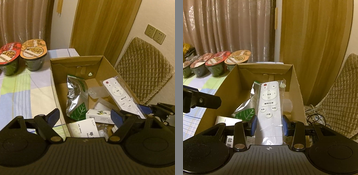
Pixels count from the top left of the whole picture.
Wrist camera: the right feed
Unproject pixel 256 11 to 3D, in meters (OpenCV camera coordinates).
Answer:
(-0.189, -1.039, 1.079)

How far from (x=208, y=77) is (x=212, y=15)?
1.190 m

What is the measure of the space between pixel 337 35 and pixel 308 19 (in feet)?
0.775

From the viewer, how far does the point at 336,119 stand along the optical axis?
0.561 m

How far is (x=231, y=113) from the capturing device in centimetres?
32.6

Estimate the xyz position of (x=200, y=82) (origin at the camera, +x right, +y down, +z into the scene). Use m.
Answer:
(-0.409, -0.037, 0.492)

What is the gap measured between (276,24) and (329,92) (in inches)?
29.46

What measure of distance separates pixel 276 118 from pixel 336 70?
784 mm

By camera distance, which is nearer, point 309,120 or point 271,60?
point 309,120

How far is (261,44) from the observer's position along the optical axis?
55.13 inches

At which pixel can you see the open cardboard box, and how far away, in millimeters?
[297,86], 263 millimeters

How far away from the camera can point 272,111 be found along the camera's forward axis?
0.143 metres

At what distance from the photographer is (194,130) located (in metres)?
0.267

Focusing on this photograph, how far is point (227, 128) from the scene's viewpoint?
0.085 meters

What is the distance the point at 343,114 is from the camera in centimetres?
50.5

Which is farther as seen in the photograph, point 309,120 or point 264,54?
point 264,54

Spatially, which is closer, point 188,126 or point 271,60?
point 188,126

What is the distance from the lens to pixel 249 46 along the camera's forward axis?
140.9 centimetres
